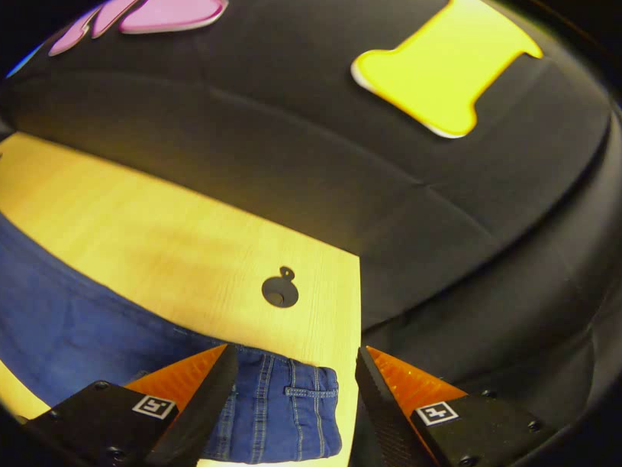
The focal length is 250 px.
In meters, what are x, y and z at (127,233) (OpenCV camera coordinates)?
(-0.262, -0.005, 0.279)

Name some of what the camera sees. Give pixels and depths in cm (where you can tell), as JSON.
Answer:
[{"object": "table", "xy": [150, 229], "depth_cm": 30.4}, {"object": "jeans", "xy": [59, 313]}]

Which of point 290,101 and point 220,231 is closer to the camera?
point 290,101

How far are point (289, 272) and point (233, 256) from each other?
0.09 meters

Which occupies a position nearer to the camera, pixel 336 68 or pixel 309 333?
pixel 336 68

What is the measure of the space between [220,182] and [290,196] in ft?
0.33

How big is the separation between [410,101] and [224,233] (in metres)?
0.32

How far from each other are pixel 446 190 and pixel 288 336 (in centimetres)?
28.6

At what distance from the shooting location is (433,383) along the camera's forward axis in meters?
0.09

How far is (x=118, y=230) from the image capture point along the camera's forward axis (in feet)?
0.90

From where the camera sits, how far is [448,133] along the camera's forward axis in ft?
0.68

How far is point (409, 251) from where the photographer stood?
0.38m

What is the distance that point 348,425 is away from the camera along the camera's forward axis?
0.20 meters

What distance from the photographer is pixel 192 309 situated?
245 mm

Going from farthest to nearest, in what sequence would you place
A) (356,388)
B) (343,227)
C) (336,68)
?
(343,227) → (356,388) → (336,68)

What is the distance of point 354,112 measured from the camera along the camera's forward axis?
20.7 centimetres

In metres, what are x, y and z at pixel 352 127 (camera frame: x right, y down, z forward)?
(0.043, -0.120, 0.221)

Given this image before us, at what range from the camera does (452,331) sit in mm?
413
